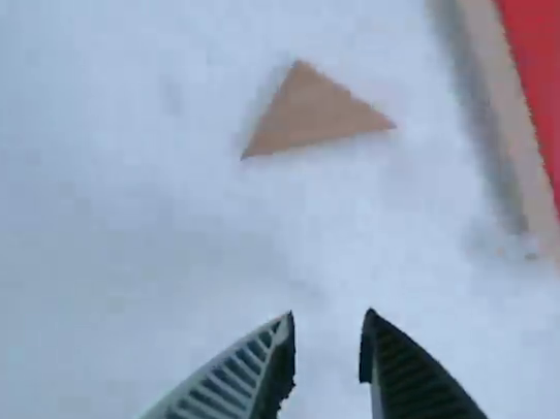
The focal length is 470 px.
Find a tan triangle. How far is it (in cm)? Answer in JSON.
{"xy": [311, 107], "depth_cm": 13.8}
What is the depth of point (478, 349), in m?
0.165
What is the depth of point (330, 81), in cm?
13.6
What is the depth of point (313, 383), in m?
0.175
